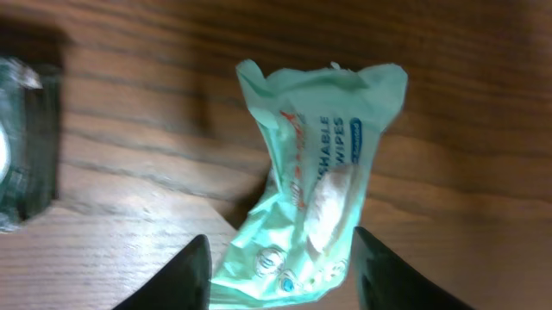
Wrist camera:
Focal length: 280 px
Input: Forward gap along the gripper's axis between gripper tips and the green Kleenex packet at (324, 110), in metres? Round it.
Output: 0.03 metres ahead.
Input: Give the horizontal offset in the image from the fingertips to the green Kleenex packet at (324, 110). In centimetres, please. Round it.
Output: 2 centimetres right or so.
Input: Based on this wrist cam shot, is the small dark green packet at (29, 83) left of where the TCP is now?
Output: Yes.
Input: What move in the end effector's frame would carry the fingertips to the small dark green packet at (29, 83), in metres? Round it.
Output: Move the gripper 0.08 metres left, 0.05 metres up and 0.02 metres forward.
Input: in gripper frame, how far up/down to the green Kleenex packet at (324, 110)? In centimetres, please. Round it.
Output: The TCP, moving up or down in the end effector's frame to center on the green Kleenex packet at (324, 110), needs to go 4 centimetres up.
